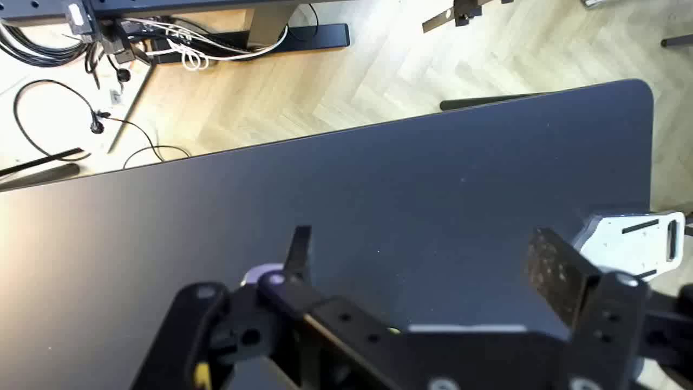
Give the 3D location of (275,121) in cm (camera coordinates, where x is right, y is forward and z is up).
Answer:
(-24.4, 133.7, 25.6)

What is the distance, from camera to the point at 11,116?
3.635 ft

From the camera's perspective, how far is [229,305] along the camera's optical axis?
0.355 ft

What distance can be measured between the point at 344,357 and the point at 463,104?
1.48m

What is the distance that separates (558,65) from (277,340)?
184.1 cm

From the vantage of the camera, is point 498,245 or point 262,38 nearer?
point 498,245

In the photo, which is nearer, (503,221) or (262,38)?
(503,221)

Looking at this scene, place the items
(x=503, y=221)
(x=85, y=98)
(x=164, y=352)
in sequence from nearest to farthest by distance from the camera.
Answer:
1. (x=164, y=352)
2. (x=503, y=221)
3. (x=85, y=98)

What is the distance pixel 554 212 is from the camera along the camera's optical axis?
76.3cm

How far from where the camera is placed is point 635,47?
67.75 inches

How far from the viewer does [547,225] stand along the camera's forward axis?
76.4 cm

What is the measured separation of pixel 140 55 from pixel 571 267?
1.28 m

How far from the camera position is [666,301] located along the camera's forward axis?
11.4 centimetres

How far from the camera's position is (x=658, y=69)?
1.78 meters

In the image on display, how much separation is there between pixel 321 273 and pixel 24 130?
3.410 feet

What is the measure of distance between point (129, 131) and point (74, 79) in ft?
0.64

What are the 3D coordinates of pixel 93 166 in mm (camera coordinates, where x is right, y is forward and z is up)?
(-763, 1192, 93)

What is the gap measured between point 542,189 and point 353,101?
813 millimetres

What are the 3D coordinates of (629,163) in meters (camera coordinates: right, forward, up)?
(0.560, 0.793, 0.066)

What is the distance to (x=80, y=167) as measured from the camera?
3.870ft

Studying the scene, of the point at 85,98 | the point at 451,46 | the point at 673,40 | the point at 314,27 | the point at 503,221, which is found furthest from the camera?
the point at 673,40

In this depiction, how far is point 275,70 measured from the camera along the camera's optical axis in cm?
130.7

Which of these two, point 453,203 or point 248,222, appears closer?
point 248,222
